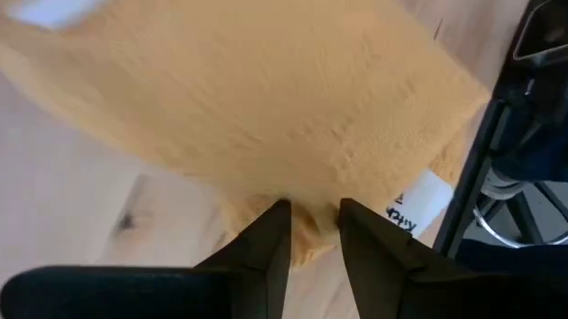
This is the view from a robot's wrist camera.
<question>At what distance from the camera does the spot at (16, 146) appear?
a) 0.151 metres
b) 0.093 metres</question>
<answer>a) 0.151 metres</answer>
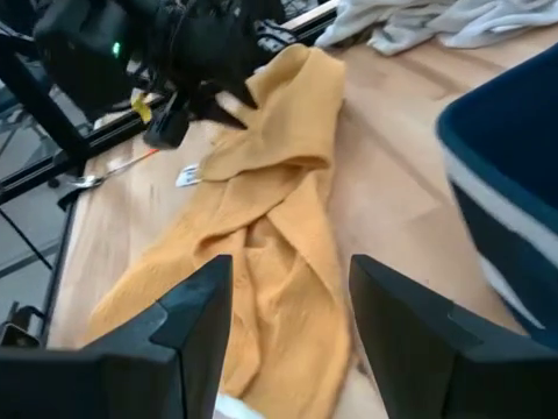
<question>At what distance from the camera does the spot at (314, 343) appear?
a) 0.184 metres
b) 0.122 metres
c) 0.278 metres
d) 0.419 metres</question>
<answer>c) 0.278 metres</answer>
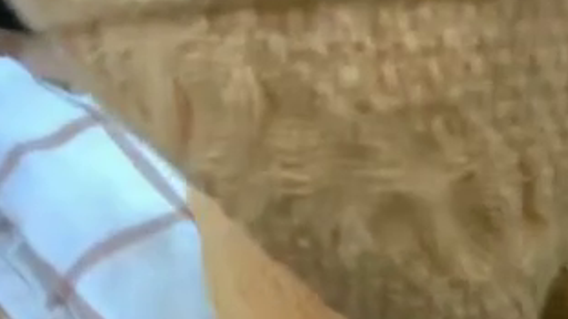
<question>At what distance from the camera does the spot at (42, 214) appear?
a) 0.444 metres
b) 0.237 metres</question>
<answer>b) 0.237 metres</answer>
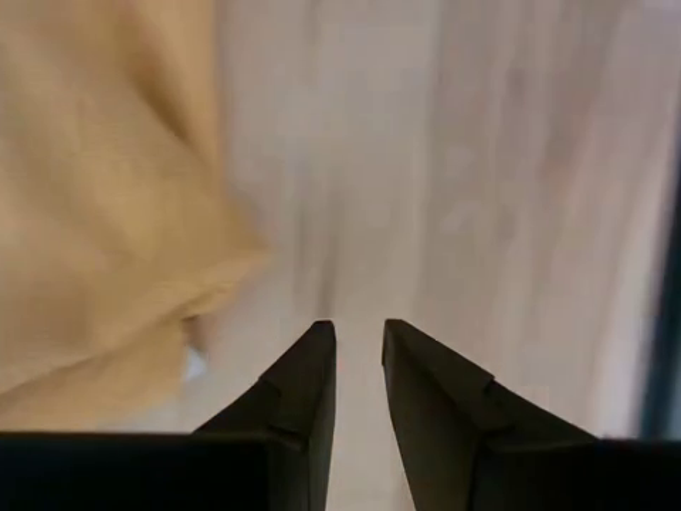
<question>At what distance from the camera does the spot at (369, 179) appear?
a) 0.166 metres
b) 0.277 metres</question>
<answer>a) 0.166 metres</answer>
